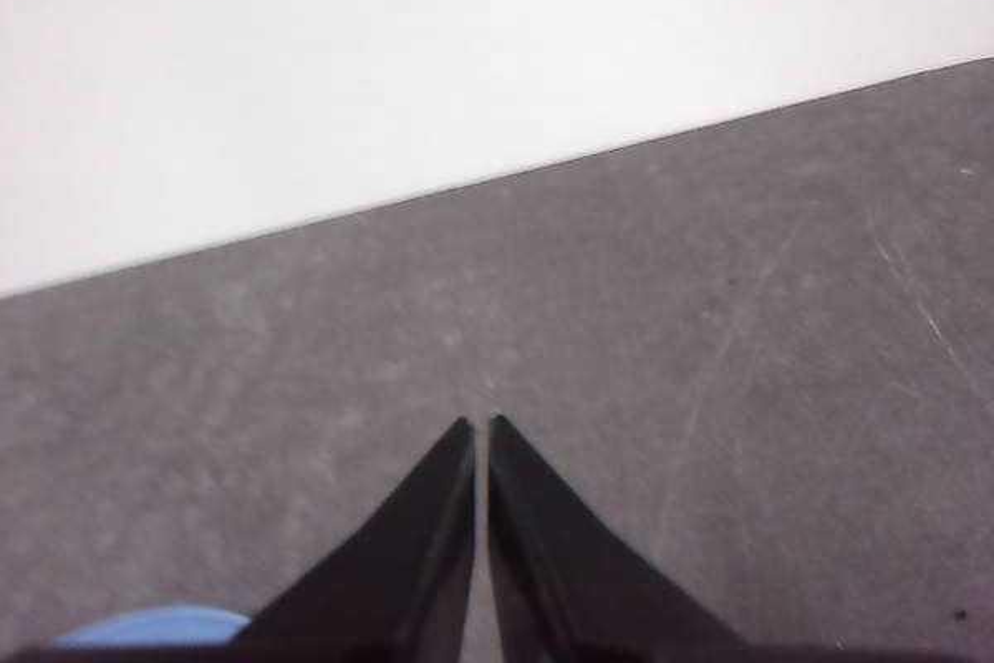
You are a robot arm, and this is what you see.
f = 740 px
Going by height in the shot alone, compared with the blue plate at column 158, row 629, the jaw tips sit higher.
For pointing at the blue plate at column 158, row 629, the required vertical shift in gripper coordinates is down.
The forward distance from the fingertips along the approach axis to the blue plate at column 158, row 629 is 13.5 cm.
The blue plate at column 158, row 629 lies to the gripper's left.
